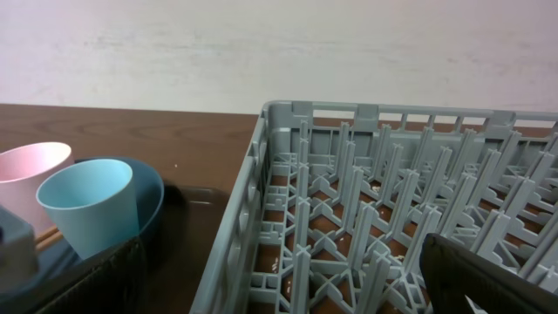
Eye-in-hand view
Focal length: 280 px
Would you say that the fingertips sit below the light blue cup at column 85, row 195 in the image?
Yes.

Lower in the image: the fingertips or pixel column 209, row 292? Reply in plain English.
In the image, pixel column 209, row 292 appears lower than the fingertips.

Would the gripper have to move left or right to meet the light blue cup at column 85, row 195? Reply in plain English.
Left, judging by the image.

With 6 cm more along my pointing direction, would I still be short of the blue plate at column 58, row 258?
yes

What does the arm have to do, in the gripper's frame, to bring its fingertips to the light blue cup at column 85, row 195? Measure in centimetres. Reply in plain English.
The hand-frame displacement from the fingertips to the light blue cup at column 85, row 195 is 19.4 cm to the left, 8.4 cm down and 16.9 cm forward.

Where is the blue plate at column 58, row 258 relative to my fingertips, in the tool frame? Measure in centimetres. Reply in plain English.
Using the gripper's own axes, the move from the fingertips to the blue plate at column 58, row 258 is 22.0 cm to the left, 14.1 cm down and 14.1 cm forward.

